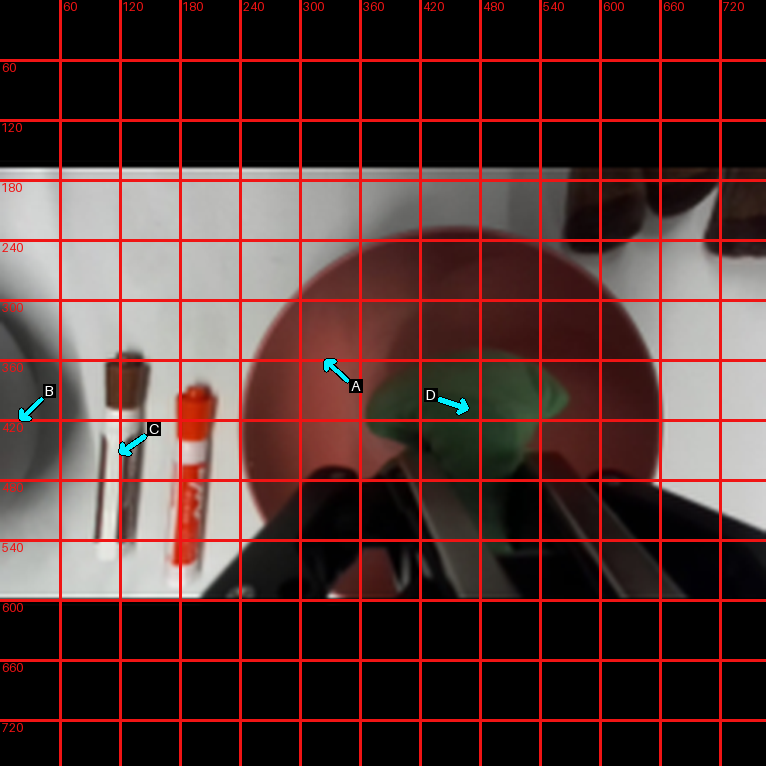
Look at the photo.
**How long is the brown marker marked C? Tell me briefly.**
close to 123 mm

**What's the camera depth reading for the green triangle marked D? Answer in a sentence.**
I'd estimate 127 mm.

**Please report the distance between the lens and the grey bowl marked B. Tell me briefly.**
Approximately 205 mm.

